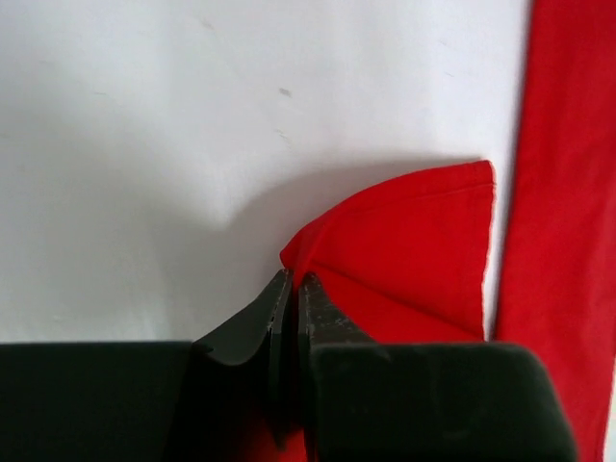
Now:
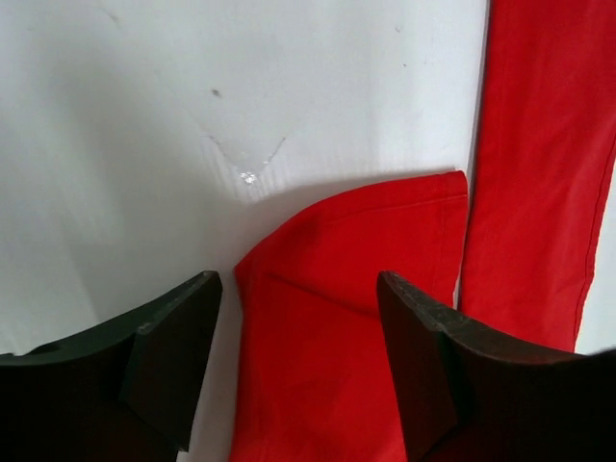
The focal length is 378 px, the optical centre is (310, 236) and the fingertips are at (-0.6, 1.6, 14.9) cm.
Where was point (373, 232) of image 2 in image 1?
[410, 220]
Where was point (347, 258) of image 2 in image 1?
[386, 246]
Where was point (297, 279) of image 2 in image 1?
[340, 266]
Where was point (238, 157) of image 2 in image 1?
[297, 144]
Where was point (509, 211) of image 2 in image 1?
[546, 217]
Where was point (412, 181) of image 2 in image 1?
[447, 171]
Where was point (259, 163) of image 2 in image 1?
[314, 149]
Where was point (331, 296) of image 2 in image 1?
[371, 284]
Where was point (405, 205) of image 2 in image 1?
[440, 194]
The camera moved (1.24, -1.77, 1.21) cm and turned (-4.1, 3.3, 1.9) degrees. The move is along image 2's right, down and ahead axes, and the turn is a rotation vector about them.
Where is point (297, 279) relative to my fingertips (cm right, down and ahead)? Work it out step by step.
Match in image 1: (340, 266)
Lens distortion: small
Corrected for the turn = (340, 266) rotated by (4.1, -3.3, -1.9) degrees = (319, 238)
Parallax in y = 238 − 279 = -41 px
Pixels from centre = 238 − 236 = 2 px
Depth = (focal length × move down − pixels from centre × move ahead) ÷ parallax = (378 × (-1.77) − 2 × 1.21) ÷ (-41) = (-669.06 − 2.42) ÷ (-41) = -671.48 ÷ (-41) = 16.4 cm
Right of the camera = (x − centre x) × depth ÷ focal length = (297 − 310) × 16.4 ÷ 378 = -0.6 cm
Down from the camera = (y − centre y) × depth ÷ focal length = (279 − 236) × 16.4 ÷ 378 = 1.9 cm
From the fingertips = (right, down, depth) − fingertips = (-0.6, 1.9, 16.4) − (-0.6, 1.6, 14.9) = (0.0, 0.3, 1.5) cm
Would closing now pinch that exact spot? maybe
